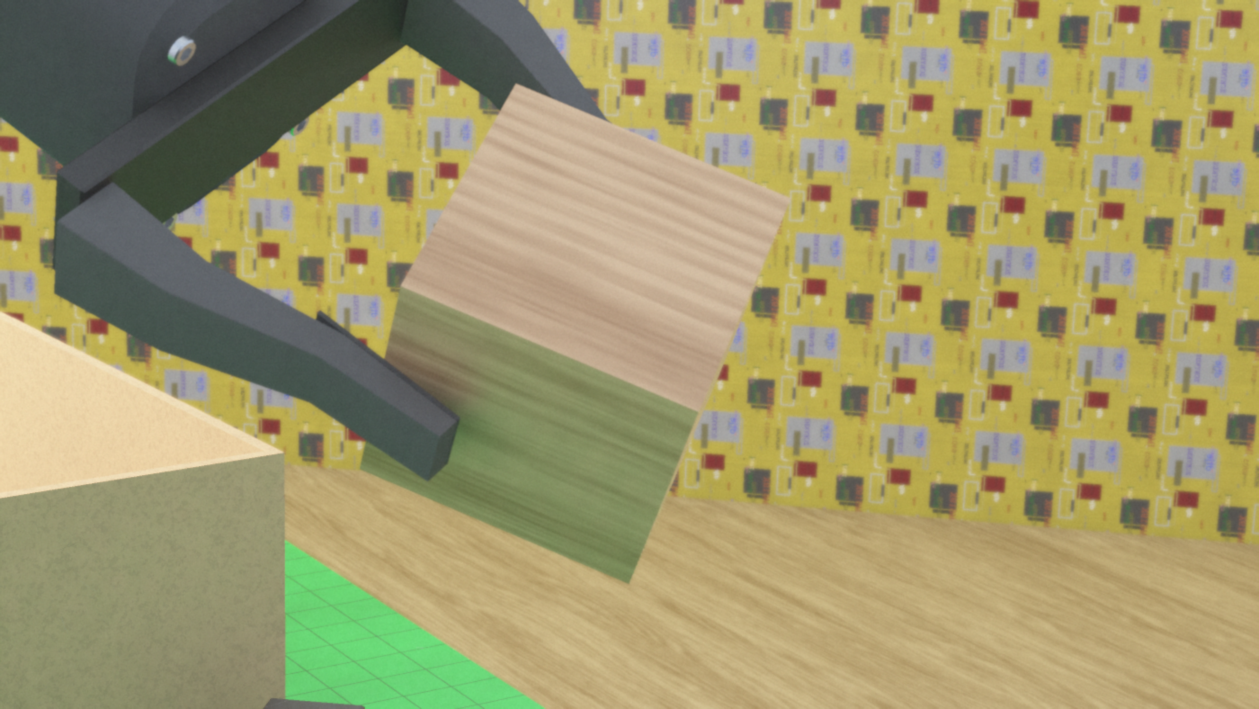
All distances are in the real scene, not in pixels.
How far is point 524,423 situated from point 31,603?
0.504m

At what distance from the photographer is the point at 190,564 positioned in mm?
864

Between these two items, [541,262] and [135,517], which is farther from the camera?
[135,517]

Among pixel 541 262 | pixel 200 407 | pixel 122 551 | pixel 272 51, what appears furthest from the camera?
pixel 200 407

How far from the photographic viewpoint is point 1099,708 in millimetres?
3446

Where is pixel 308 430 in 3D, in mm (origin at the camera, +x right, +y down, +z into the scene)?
(-604, 143, 4490)

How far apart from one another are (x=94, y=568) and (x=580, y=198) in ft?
1.676

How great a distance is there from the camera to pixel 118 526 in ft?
2.765

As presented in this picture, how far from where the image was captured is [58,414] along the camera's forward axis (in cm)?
102.9

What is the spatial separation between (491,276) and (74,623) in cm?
52.2

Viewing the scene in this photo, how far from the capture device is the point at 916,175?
4.176m

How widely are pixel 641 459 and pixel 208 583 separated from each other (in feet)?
1.746

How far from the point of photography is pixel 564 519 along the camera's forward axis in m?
0.383

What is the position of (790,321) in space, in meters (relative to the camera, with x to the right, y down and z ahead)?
(0.289, -0.059, 4.276)

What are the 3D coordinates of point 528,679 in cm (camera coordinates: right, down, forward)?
(-14.8, 47.4, 348.7)

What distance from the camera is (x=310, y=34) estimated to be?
1.313ft

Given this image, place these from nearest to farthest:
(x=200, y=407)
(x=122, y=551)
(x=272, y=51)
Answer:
1. (x=272, y=51)
2. (x=122, y=551)
3. (x=200, y=407)

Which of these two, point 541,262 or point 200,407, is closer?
point 541,262

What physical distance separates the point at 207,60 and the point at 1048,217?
385.1 centimetres

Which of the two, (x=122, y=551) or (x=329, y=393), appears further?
(x=122, y=551)

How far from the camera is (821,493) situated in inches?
170.84

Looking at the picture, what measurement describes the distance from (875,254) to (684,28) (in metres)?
0.520

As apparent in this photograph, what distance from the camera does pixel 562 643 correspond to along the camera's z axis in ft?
11.924
